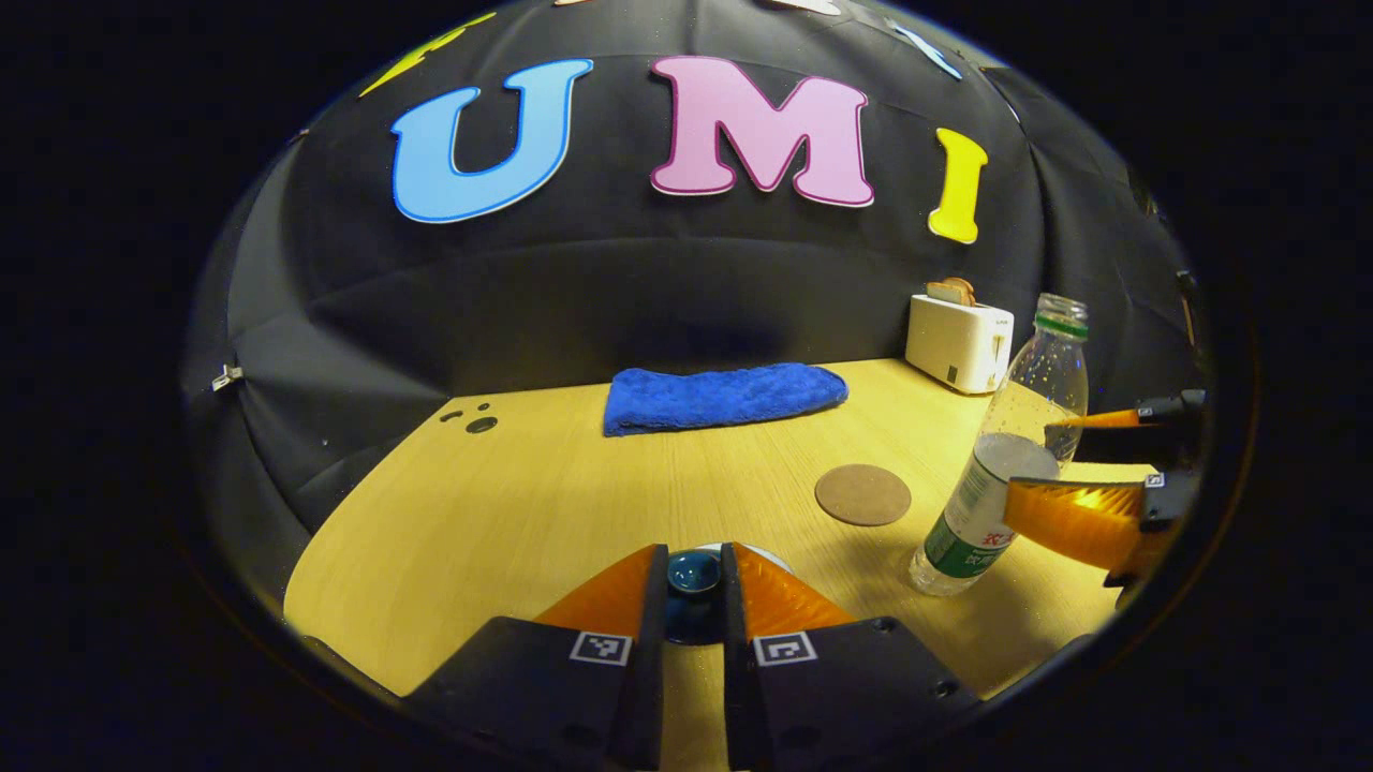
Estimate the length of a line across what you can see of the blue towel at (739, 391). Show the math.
Real size ≈ 35.0 cm
Opposite edges: (606, 403), (845, 383)
Size in pixels = √((845 − 606)² + (403 − 383)²) = 240 px
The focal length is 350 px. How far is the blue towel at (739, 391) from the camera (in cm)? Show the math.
Distance from the camera = focal length × real size ÷ size in pixels = 350 × 35.0 ÷ 240 = 51.0 cm
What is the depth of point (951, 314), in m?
0.448
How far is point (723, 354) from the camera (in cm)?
58.8
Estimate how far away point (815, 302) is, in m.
0.551
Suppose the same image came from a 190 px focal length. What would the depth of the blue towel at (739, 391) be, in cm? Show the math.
Distance from the camera = focal length × real size ÷ size in pixels = 190 × 35.0 ÷ 240 = 27.7 cm
